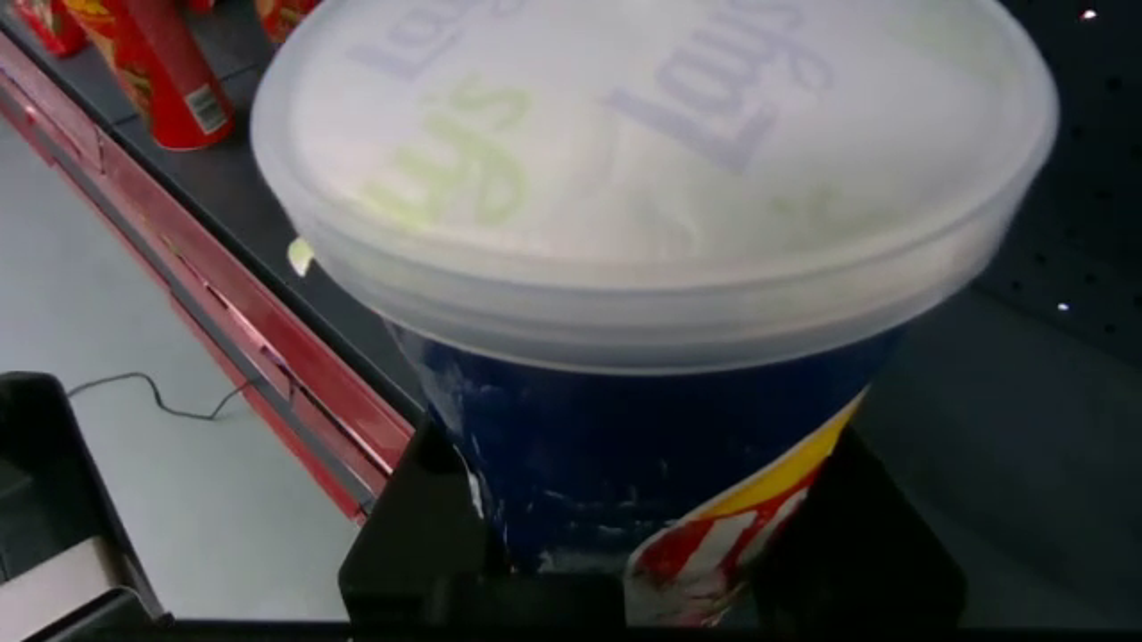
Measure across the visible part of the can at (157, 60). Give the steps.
True size ≈ 6.3 cm
Edges: (121, 85), (192, 38)
Size in pixels = √((192 - 121)² + (85 - 38)²) = 85 px
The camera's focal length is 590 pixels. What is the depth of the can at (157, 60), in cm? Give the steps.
Distance from the camera = focal length × true size / size in pixels = 590 × 6.3 / 85 = 43.7 cm
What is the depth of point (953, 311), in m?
0.338
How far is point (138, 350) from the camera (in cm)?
144.6
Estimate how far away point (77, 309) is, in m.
1.527
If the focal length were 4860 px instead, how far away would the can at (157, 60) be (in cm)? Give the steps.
Distance from the camera = focal length × true size / size in pixels = 4860 × 6.3 / 85 = 360.2 cm
